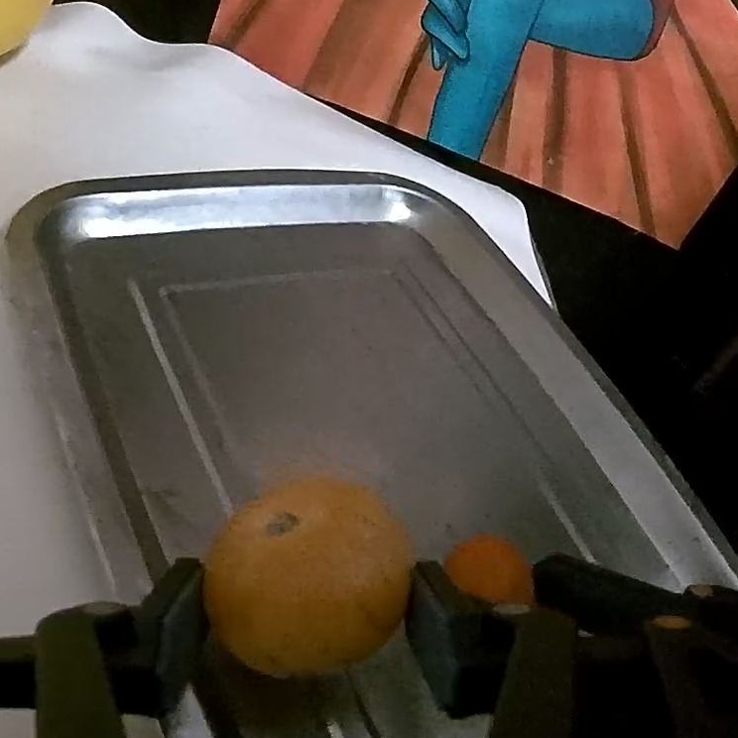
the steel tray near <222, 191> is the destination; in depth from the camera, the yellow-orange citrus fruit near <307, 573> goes farther
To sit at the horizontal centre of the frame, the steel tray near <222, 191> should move right.
